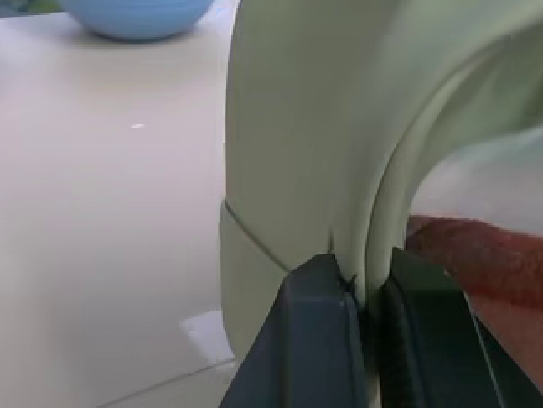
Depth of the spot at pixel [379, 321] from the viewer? 3 inches
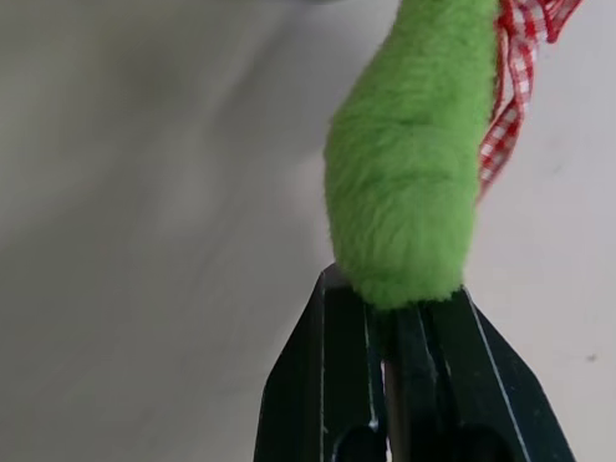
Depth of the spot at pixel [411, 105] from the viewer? 3 inches
